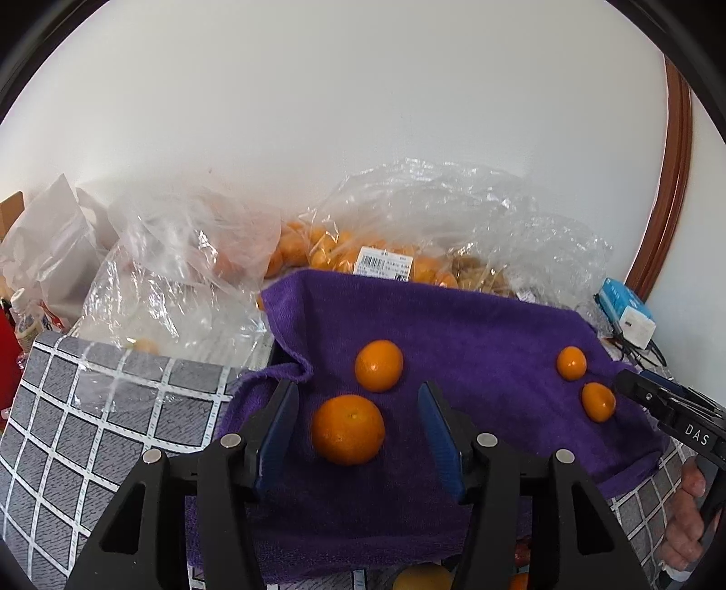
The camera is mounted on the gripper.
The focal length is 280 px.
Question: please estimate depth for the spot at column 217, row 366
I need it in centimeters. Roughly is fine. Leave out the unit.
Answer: 17

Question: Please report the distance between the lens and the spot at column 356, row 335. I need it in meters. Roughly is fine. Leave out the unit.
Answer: 0.22

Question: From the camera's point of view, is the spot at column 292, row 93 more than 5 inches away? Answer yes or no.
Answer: yes

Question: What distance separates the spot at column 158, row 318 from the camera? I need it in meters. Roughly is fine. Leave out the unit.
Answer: 0.18

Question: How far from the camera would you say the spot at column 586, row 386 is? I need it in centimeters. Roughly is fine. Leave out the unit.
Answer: 19

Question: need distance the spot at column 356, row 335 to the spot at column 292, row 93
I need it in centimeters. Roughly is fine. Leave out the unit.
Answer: 31

